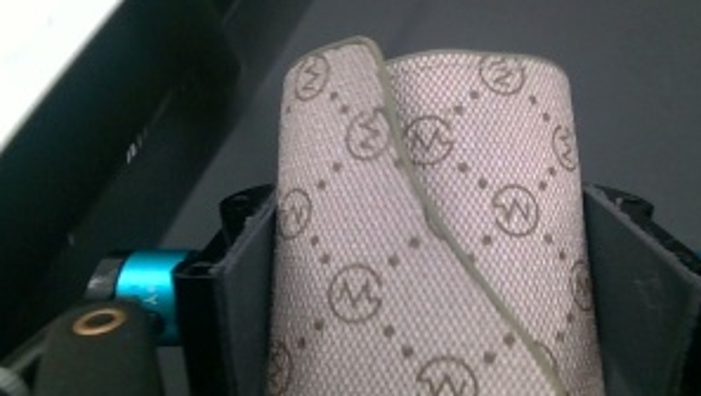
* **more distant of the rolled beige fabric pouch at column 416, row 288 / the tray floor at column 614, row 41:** tray floor
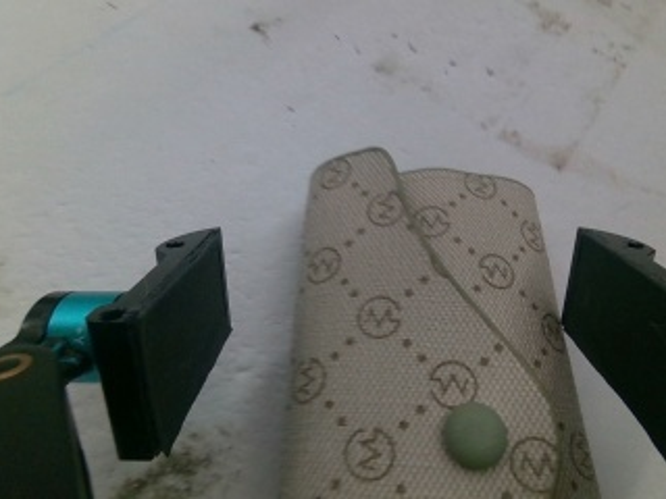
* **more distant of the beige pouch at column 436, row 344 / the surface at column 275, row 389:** surface at column 275, row 389
